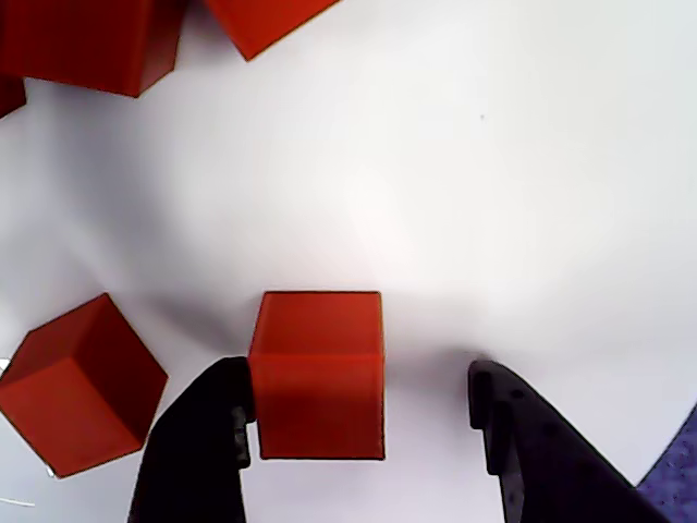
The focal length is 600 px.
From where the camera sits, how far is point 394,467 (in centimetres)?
12.6

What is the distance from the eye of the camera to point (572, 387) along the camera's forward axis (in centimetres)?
11.9

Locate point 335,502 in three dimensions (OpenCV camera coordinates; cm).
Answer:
(-1.3, 5.8, 13.1)

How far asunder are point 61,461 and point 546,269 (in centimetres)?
9.8

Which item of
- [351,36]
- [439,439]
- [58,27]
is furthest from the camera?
[439,439]

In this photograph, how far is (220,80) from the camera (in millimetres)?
89

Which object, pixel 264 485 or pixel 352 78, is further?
pixel 264 485

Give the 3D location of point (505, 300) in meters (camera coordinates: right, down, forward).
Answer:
(0.021, 0.008, 0.109)

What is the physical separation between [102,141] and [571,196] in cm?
8.3

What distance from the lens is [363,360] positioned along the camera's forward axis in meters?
0.087

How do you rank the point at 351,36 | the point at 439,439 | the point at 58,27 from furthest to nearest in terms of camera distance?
1. the point at 439,439
2. the point at 351,36
3. the point at 58,27

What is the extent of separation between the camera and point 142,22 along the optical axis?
0.210 ft

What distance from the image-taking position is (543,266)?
0.106 metres

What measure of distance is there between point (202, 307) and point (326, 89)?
0.046 m

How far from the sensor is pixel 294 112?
9.2cm

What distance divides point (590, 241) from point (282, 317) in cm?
5.6

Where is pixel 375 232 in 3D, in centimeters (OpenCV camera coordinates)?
(-0.3, -0.4, 10.2)

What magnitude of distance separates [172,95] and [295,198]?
2.8cm

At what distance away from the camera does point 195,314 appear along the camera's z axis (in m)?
0.106

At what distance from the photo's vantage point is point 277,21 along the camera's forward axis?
67mm

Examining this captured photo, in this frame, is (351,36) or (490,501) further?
(490,501)

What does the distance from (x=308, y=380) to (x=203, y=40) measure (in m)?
0.056
